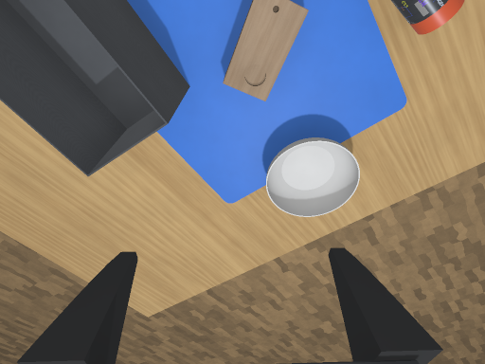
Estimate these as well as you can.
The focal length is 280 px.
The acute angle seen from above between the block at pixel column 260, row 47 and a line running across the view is 67 deg.
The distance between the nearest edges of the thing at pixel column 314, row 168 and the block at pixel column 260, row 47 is 65 mm.
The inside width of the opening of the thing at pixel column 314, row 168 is 121 mm.
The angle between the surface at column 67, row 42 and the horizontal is 0 deg.
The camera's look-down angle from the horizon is 55 deg.
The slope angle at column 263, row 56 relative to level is 0 deg.
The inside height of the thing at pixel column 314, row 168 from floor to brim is 34 mm.
